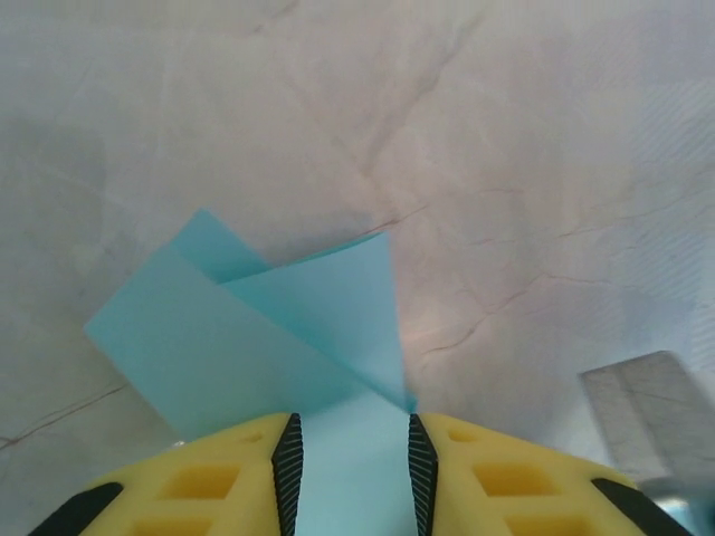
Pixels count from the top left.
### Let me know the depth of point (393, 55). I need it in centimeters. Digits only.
11.5

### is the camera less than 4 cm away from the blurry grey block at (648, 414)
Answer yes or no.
no

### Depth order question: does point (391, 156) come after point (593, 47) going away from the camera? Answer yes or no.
no

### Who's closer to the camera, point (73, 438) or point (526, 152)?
point (73, 438)

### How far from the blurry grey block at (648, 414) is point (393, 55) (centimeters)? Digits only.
10.6

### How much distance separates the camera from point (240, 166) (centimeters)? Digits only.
9.5

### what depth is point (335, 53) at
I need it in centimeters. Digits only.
10.4

